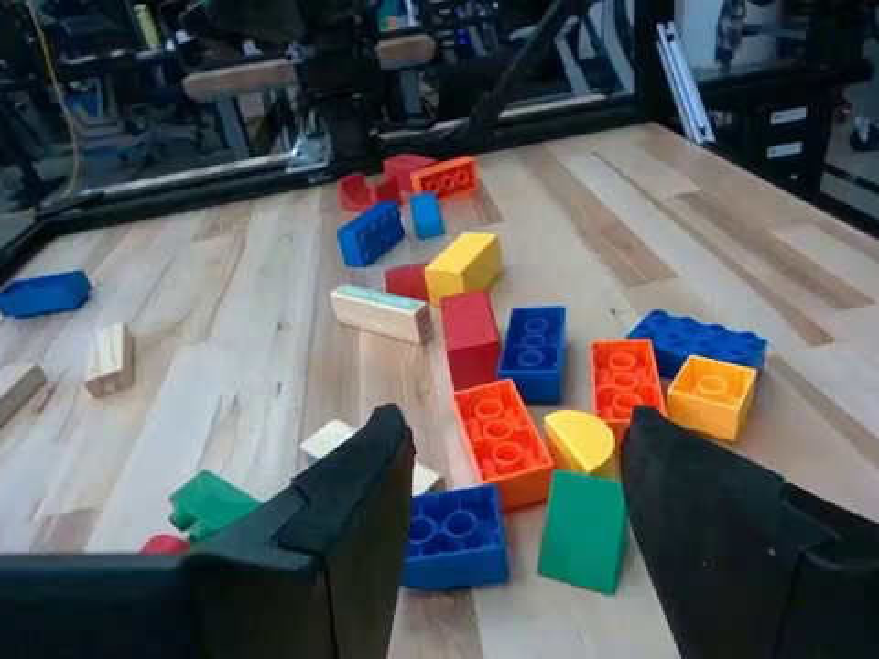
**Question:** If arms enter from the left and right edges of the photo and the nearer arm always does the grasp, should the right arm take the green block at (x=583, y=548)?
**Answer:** yes

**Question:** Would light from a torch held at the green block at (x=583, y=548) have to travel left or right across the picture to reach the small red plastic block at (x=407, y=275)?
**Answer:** left

